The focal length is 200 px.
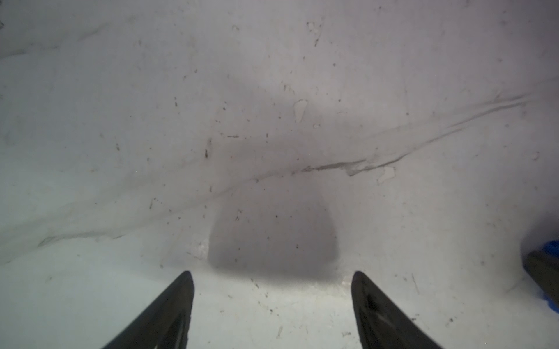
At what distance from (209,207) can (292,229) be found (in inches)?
1.83

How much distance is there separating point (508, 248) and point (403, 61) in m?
0.110

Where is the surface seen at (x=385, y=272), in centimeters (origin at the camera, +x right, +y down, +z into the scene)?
(6.2, 5.3, 11.0)

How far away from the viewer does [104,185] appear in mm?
107

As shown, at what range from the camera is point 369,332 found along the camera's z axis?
81mm

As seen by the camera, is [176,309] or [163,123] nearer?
[176,309]

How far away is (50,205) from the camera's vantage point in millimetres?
108

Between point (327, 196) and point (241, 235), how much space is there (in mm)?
51

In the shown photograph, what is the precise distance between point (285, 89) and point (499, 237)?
13.6 centimetres

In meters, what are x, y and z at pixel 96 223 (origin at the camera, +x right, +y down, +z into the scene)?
(-0.098, 0.027, 0.109)

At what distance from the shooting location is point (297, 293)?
11.3 cm

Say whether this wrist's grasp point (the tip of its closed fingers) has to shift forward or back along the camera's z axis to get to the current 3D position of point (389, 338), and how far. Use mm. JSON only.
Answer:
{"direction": "back", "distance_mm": 28}

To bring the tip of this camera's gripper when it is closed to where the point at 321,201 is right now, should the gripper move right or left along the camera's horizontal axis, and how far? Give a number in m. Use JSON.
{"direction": "right", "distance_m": 0.026}

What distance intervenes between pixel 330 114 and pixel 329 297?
3.78 inches

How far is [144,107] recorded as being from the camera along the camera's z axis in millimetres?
102

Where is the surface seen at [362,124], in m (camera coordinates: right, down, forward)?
(0.045, -0.023, 0.101)

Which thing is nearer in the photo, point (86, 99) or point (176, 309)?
point (176, 309)

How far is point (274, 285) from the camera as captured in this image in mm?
112

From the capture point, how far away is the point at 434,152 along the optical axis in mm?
102

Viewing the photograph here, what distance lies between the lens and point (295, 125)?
0.102 metres

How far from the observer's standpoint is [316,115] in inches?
3.98

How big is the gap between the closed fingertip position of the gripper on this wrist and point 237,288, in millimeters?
30

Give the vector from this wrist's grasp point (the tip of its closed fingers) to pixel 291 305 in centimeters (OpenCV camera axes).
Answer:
(1.0, 2.1, 1.9)

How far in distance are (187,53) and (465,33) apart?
0.136 metres
